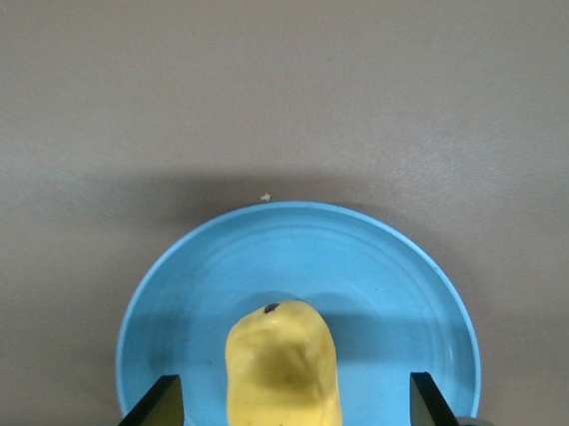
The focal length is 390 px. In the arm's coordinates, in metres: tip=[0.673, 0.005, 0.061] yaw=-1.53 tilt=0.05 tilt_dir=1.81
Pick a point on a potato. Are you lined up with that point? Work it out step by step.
Potato: pixel (283, 399)
Spot straight below the gripper: (300, 362)
Offset right in the picture: about -0.008 m
Offset up in the picture: about -0.018 m
Picture right, in the arm's axes = (cos(yaw), sin(yaw)) = (cos(-1.53), sin(-1.53)) = (0.041, -0.999)
Picture up, in the arm's axes = (-sin(yaw), cos(yaw)) = (0.999, 0.041)
Move = offset right * picture right + offset up * picture up = -0.008 * (0.041, -0.999) + (-0.018) * (0.999, 0.041) = (-0.018, 0.007) m
Target = tip + move = (0.673, 0.005) + (-0.018, 0.007) = (0.655, 0.012) m
Length of the move = sqrt((-0.018)^2 + 0.007^2) = 0.019 m
Lined up (within 0.02 m)? 0.019 < 0.02, so yes
